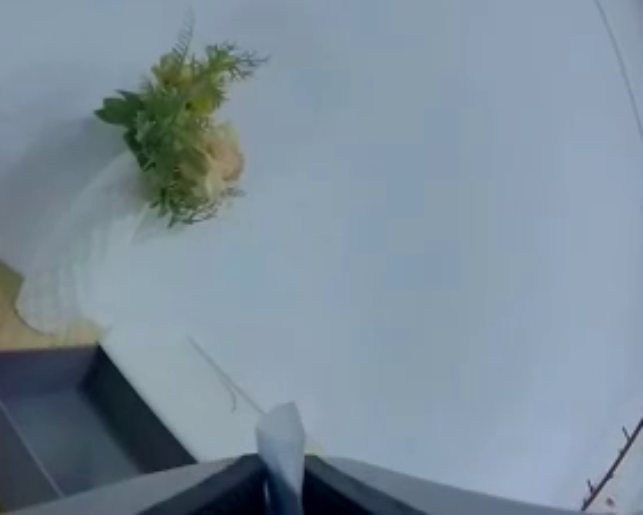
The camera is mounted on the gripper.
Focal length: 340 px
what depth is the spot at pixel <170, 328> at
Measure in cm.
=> 42.5 cm
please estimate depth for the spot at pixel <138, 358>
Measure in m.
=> 0.253 m
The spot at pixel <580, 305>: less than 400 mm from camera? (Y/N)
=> N
